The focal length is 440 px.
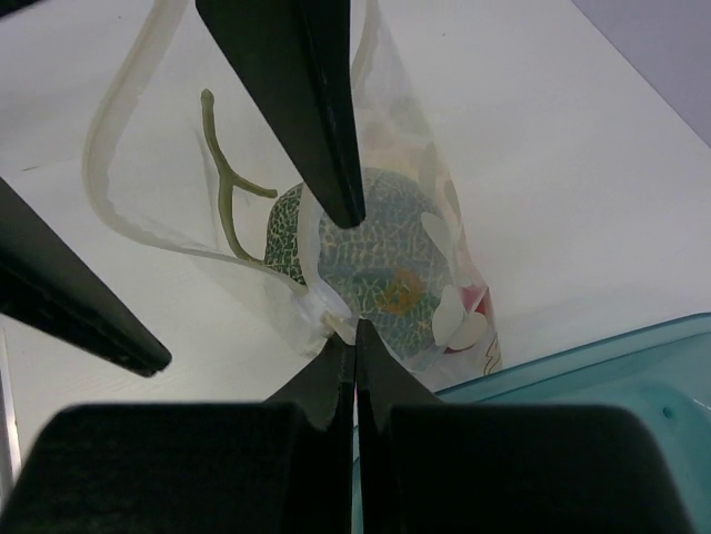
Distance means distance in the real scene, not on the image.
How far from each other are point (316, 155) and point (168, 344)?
30.7cm

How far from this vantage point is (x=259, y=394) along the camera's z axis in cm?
34.4

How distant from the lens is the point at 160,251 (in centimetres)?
39.1

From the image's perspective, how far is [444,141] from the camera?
0.455 metres

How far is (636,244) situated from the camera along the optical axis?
1.357ft

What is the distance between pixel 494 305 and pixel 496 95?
0.251m

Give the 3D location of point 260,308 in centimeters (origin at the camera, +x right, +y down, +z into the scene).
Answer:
(-8.4, 3.1, 36.9)

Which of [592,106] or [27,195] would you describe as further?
[592,106]

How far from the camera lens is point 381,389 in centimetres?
8.6

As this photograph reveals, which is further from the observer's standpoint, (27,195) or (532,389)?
(27,195)

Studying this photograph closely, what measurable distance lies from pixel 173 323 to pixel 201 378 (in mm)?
55

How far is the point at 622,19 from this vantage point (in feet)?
1.645

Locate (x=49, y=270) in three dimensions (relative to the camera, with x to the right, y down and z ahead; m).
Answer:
(-0.056, 0.000, 0.077)

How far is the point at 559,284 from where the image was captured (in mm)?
394

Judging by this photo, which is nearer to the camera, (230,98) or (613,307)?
(613,307)

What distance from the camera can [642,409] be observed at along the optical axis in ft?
1.152

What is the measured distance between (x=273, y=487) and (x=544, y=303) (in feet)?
1.289

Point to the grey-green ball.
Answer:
[372, 261]
